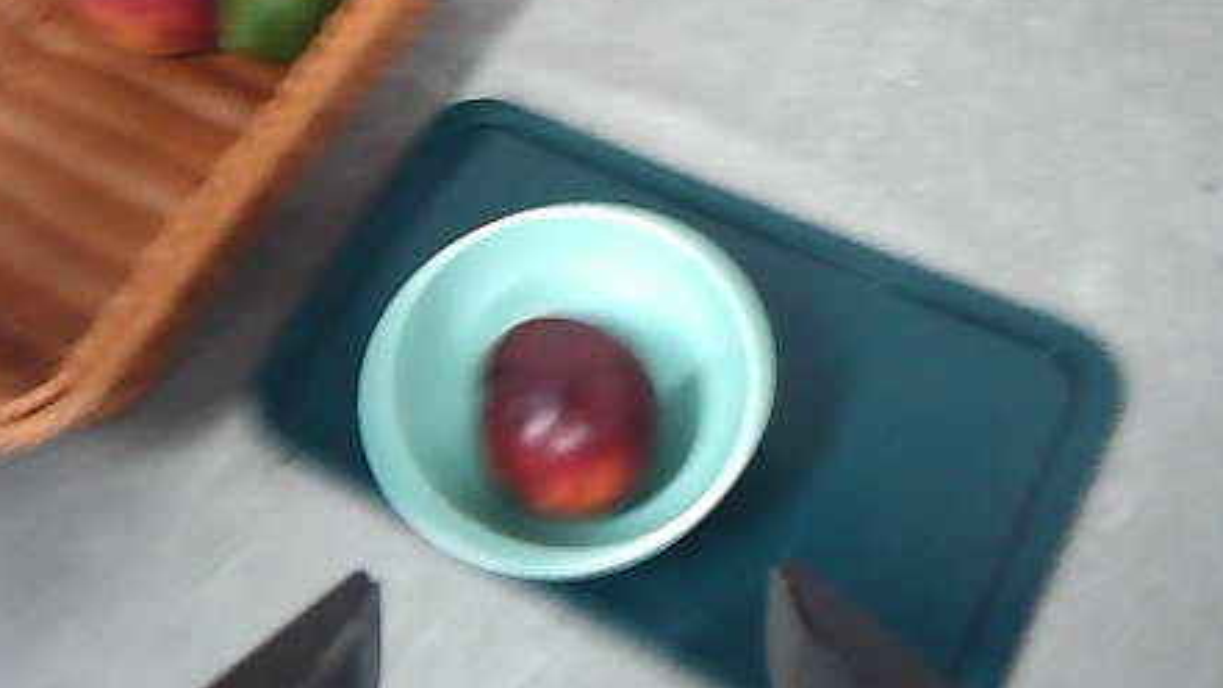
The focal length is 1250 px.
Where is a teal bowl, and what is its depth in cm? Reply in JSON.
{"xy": [431, 375], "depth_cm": 40.6}
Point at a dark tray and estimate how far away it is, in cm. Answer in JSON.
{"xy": [924, 411], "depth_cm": 41.2}
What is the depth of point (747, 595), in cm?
39.4
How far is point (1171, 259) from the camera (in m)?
0.43
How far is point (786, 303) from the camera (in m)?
0.44
